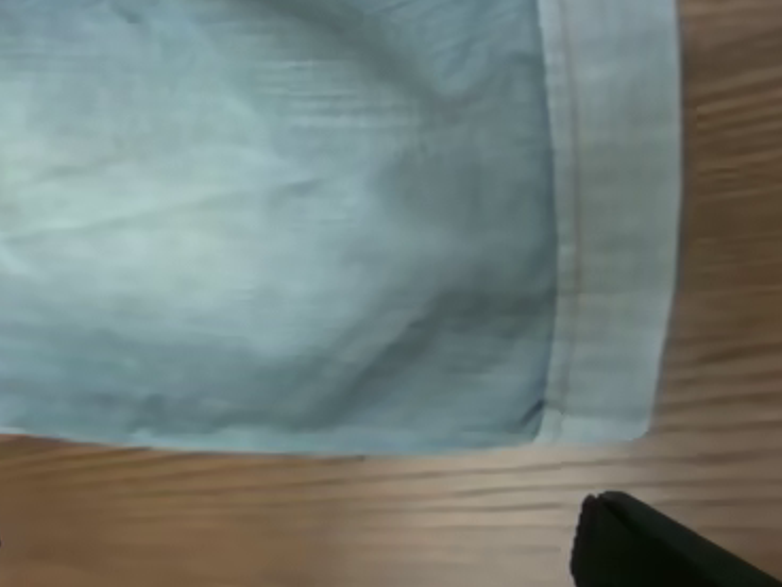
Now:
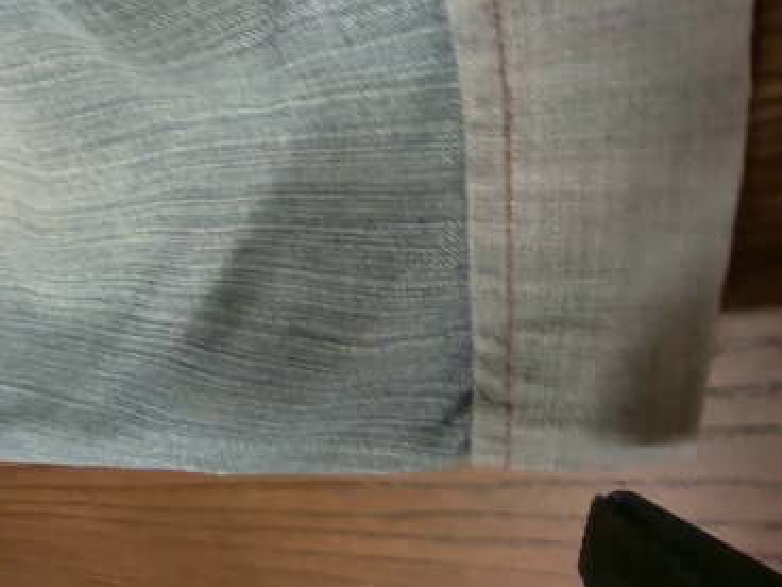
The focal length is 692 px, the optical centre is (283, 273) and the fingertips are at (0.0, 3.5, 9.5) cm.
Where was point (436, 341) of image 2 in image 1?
[529, 373]
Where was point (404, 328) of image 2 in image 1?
[513, 366]
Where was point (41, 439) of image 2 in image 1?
[250, 434]
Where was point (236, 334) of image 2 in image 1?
[406, 369]
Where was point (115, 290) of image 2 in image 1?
[320, 342]
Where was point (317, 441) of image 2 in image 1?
[448, 429]
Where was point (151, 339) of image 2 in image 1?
[344, 372]
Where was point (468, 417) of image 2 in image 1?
[540, 415]
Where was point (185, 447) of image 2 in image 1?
[362, 436]
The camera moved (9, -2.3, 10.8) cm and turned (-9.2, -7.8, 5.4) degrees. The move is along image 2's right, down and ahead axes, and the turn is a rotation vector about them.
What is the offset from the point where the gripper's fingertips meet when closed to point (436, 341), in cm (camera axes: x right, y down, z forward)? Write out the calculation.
Same point in image 1: (529, 373)
Lens distortion: small
Without the rotation = (529, 373) rotated by (9.2, 7.8, -5.4) degrees = (642, 234)
Parallax in x = 642 - 436 = 206 px
Pixels from centre = 642 - 283 = 359 px
Depth = (focal length * move right - pixels from centre * move ahead) / parallax = (692 * 9 - 359 * 10.8) / 206 = (6228 - 3877.2) / 206 = 2350.8 / 206 = 11.4 cm
Right of the camera = (x - centre x) * depth / focal length = (436 - 283) * 11.4 / 692 = 2.5 cm
Down from the camera = (y - centre y) * depth / focal length = (341 - 273) * 11.4 / 692 = 1.1 cm
From the fingertips = (right, down, depth) - fingertips = (2.5, 1.1, 11.4) - (0.0, 3.5, 9.5) = (2.5, -2.4, 1.9) cm
Would closing now pinch that exact spot? no
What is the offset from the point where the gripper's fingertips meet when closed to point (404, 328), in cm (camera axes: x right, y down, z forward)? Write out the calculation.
Same point in image 1: (513, 366)
Lens distortion: small
Without the rotation = (513, 366) rotated by (9.2, 7.8, -5.4) degrees = (624, 229)
Parallax in x = 624 - 404 = 220 px
Pixels from centre = 624 - 283 = 341 px
Depth = (focal length * move right - pixels from centre * move ahead) / parallax = (692 * 9 - 341 * 10.8) / 220 = (6228 - 3682.8) / 220 = 2545.2 / 220 = 11.6 cm
Right of the camera = (x - centre x) * depth / focal length = (404 - 283) * 11.6 / 692 = 2.0 cm
Down from the camera = (y - centre y) * depth / focal length = (328 - 273) * 11.6 / 692 = 0.9 cm
From the fingertips = (right, down, depth) - fingertips = (2.0, 0.9, 11.6) - (0.0, 3.5, 9.5) = (2.0, -2.6, 2.1) cm
Would closing now pinch that exact spot? no
